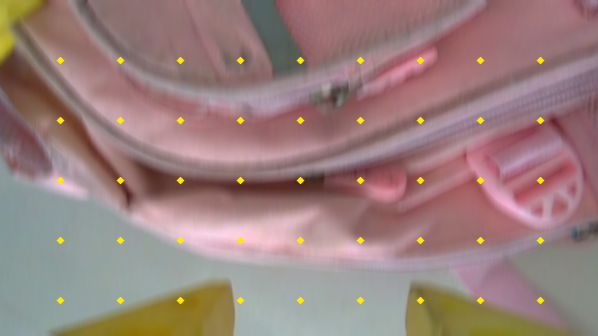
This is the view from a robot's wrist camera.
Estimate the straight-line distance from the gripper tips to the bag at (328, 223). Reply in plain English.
Close to 0.055 metres.
